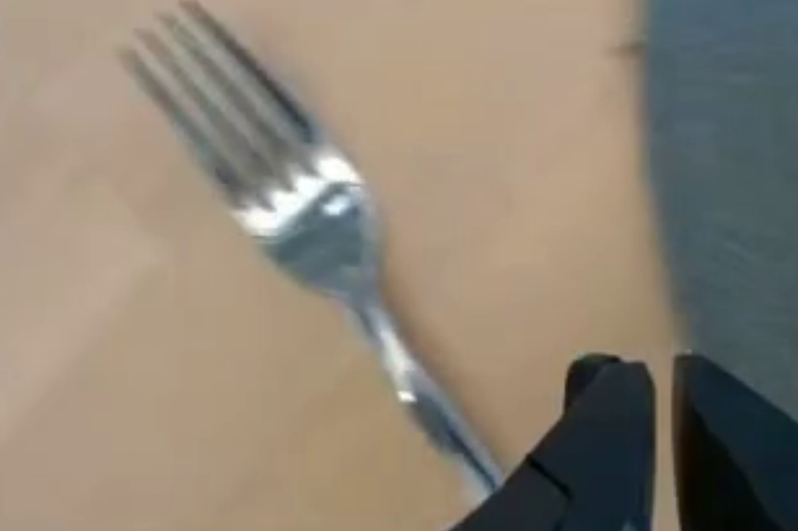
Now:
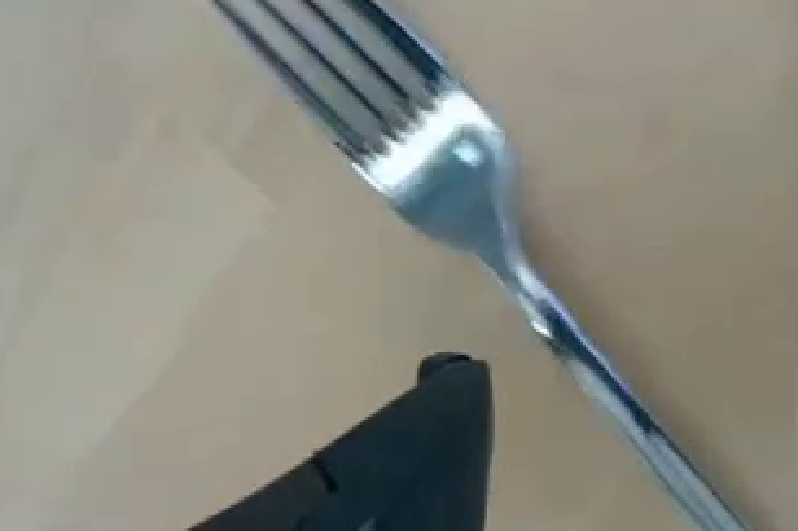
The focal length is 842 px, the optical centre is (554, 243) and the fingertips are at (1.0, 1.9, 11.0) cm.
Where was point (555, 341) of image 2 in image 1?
[400, 376]
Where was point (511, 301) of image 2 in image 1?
[366, 339]
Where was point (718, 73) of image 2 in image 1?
[555, 161]
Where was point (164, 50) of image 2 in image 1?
[83, 107]
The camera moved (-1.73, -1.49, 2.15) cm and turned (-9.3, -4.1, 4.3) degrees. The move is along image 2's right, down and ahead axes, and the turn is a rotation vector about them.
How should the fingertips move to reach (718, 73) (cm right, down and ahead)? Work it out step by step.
Match in image 1: (555, 161)
Lens distortion: small
Without the rotation = (555, 161) rotated by (9.3, 4.1, -4.3) degrees = (605, 17)
Disparity in x = 605 − 718 = -113 px
Pixels from centre = 605 − 554 = 51 px
Depth = (focal length × move right − pixels from centre × move ahead) ÷ disparity = (842 × (-1.73) − 51 × 2.15) ÷ (-113) = (-1456.66 − 109.65) ÷ (-113) = -1566.31 ÷ (-113) = 13.9 cm
Right of the camera = (x − centre x) × depth ÷ focal length = (718 − 554) × 13.9 ÷ 842 = 2.7 cm
Down from the camera = (y − centre y) × depth ÷ focal length = (73 − 243) × 13.9 ÷ 842 = -2.8 cm
From the fingertips = (right, down, depth) − fingertips = (2.7, -2.8, 13.9) − (1.0, 1.9, 11.0) = (1.7, -4.7, 2.9) cm
Would closing now pinch that exact spot? no
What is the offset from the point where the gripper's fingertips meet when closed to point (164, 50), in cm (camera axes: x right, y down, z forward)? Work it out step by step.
Match in image 1: (83, 107)
Lens distortion: small
Without the rotation = (83, 107) rotated by (9.3, 4.1, -4.3) degrees = (130, 4)
Disparity in y = 4 − 50 = -46 px
Pixels from centre = 4 − 243 = -239 px
Depth = (focal length × move down − pixels from centre × move ahead) ÷ disparity = (842 × (-1.49) − (-239) × 2.15) ÷ (-46) = (-1254.58 − (-513.85)) ÷ (-46) = -740.73 ÷ (-46) = 16.1 cm
Right of the camera = (x − centre x) × depth ÷ focal length = (164 − 554) × 16.1 ÷ 842 = -7.5 cm
Down from the camera = (y − centre y) × depth ÷ focal length = (50 − 243) × 16.1 ÷ 842 = -3.7 cm
From the fingertips = (right, down, depth) − fingertips = (-7.5, -3.7, 16.1) − (1.0, 1.9, 11.0) = (-8.5, -5.6, 5.1) cm
Would closing now pinch that exact spot? no
